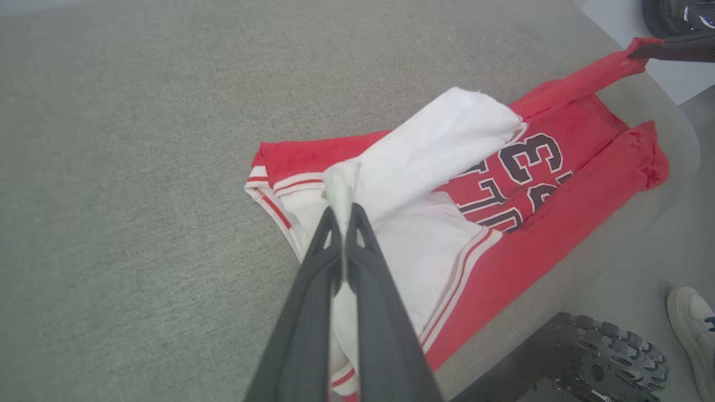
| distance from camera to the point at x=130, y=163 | 201 millimeters |
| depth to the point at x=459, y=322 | 205 millimeters |
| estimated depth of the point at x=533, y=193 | 260 millimeters |
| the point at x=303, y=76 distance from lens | 267 millimeters |
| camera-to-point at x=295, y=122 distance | 242 millimeters |
